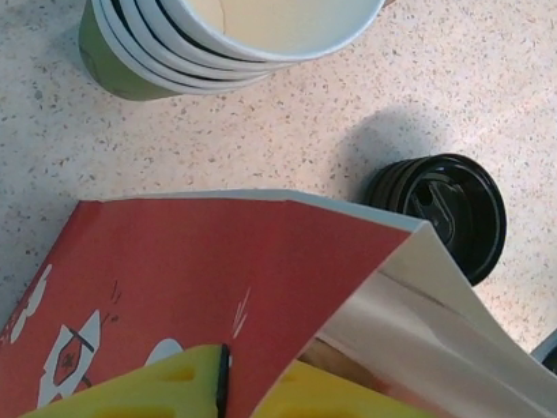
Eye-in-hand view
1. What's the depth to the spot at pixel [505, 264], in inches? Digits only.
19
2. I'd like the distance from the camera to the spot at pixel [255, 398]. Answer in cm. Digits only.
7
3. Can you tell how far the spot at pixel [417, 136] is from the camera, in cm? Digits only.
42
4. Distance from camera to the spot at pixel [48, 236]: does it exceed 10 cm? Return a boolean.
true
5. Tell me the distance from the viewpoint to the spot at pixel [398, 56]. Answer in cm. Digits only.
41
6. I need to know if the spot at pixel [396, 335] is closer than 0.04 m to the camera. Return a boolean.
false
